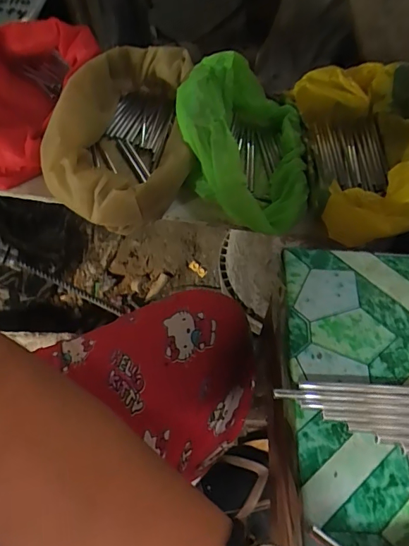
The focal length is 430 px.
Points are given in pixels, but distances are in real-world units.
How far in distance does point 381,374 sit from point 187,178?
0.336 metres

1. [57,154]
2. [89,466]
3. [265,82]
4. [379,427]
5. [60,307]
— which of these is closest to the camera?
[89,466]

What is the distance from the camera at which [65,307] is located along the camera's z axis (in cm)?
98.4

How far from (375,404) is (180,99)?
435 millimetres

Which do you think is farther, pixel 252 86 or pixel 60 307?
pixel 60 307

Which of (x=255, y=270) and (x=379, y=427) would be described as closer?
(x=379, y=427)

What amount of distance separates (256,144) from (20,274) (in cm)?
54.9

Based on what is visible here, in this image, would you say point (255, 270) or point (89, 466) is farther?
point (255, 270)

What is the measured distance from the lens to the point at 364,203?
55.1cm

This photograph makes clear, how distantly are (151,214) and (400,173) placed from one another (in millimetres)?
313

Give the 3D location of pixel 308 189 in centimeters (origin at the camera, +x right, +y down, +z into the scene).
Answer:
(13.0, -10.4, 54.0)

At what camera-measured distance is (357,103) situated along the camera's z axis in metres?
0.655

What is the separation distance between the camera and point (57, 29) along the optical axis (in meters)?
0.615

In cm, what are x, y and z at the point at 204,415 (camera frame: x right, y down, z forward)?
(0.0, 13.6, 41.0)

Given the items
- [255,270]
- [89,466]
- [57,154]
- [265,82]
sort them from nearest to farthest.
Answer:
[89,466] → [57,154] → [255,270] → [265,82]

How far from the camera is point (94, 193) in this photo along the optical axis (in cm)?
48.8

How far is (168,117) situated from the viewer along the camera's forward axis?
0.626 metres

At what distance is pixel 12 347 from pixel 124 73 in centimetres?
47.8

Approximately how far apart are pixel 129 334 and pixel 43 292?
2.020 ft

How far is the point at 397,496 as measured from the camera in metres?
0.263

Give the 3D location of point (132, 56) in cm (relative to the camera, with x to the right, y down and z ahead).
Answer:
(-9.8, -29.7, 59.2)

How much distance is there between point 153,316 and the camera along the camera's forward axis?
42.4cm

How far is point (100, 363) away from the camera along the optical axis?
390 millimetres
